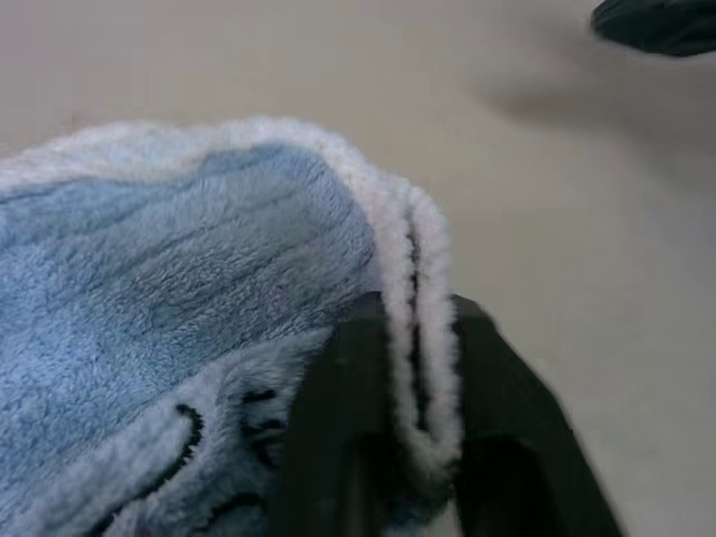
shallower of the point at x=416, y=396 and the point at x=208, y=246:
the point at x=416, y=396
the point at x=34, y=255 z-depth:
82 millimeters
measured depth of the point at x=247, y=242:
94 millimeters
depth reading for the point at x=286, y=324:
90 millimeters
estimated depth of the point at x=415, y=415:
66 millimeters
